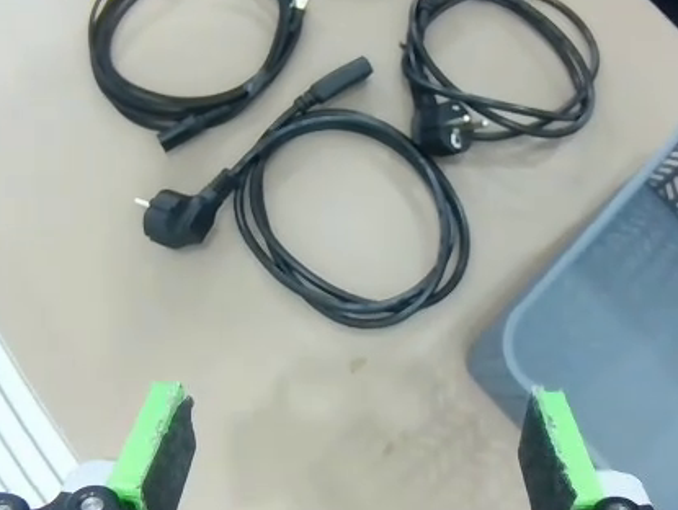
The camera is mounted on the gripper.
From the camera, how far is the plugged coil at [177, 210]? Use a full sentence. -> Measured from the camera, the plugged coil at [177, 210] is 370 millimeters away.
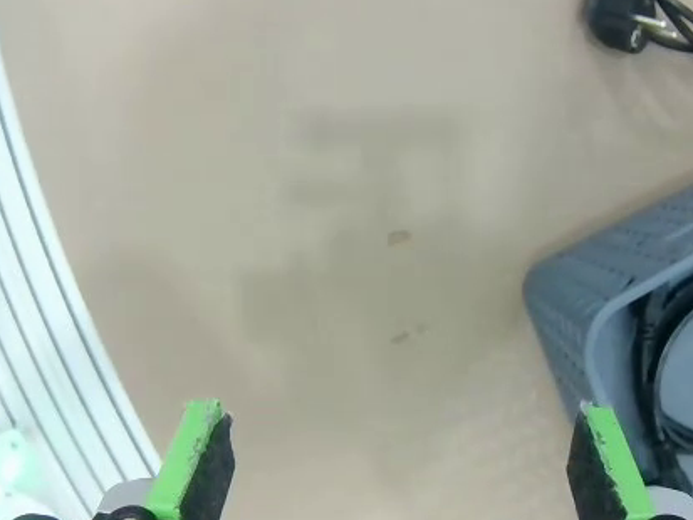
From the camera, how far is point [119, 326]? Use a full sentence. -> Measured from the camera, point [119, 326] is 353 millimeters away.
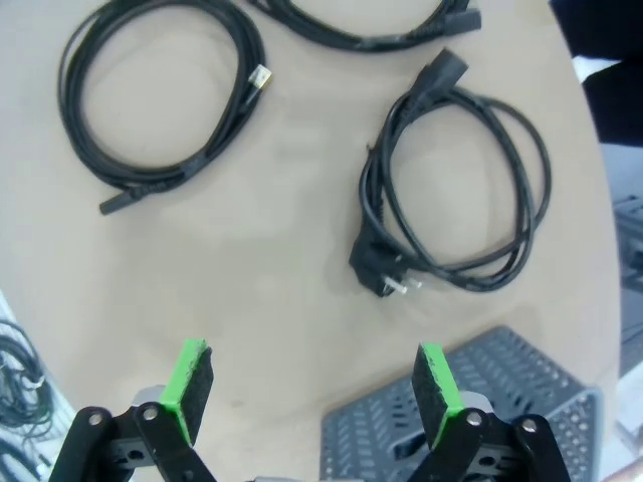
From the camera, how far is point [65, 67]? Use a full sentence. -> Measured from the camera, point [65, 67] is 227 millimeters away.
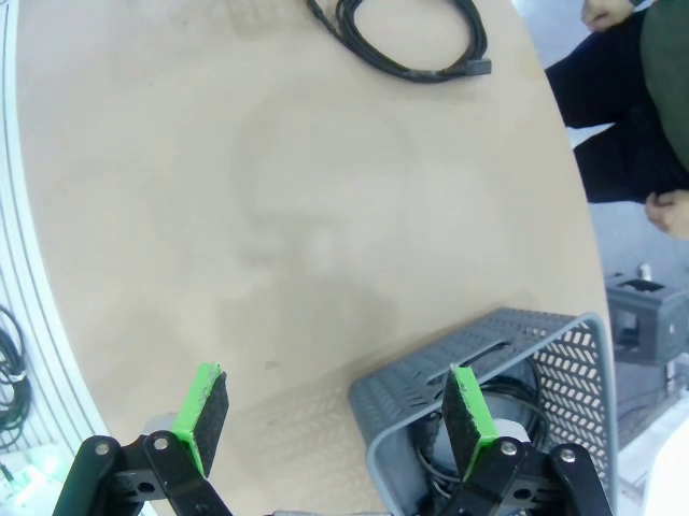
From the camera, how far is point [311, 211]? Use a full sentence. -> Measured from the camera, point [311, 211] is 354 millimeters away.
